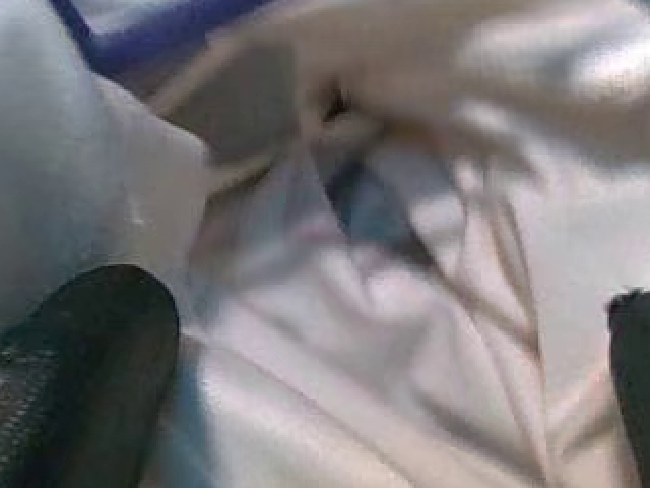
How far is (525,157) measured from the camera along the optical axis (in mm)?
148

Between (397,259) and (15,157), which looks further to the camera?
(397,259)

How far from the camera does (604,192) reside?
0.430ft

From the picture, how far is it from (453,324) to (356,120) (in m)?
0.055

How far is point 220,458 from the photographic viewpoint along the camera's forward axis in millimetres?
100

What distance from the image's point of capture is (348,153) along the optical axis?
6.82 inches

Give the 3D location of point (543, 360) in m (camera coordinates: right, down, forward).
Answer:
(0.032, 0.017, 0.121)

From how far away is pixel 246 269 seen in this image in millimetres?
157

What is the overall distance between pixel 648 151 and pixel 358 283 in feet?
0.176

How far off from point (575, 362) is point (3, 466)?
82mm

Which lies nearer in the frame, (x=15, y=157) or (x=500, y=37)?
(x=15, y=157)

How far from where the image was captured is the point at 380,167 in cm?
16.7

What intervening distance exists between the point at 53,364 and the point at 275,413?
0.036m

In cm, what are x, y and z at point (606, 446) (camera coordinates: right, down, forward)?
(3.7, 2.7, 10.8)

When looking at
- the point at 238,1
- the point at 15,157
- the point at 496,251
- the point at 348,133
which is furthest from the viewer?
the point at 348,133

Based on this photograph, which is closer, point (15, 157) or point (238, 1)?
point (15, 157)

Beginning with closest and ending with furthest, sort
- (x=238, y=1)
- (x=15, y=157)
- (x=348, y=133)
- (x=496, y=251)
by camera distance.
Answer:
(x=15, y=157)
(x=238, y=1)
(x=496, y=251)
(x=348, y=133)

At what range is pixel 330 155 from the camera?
0.173 metres

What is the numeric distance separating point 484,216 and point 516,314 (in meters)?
0.022

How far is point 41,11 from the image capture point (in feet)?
0.307

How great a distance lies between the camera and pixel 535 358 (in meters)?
0.127

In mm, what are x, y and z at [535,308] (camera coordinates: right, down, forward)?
(33, 10, 128)
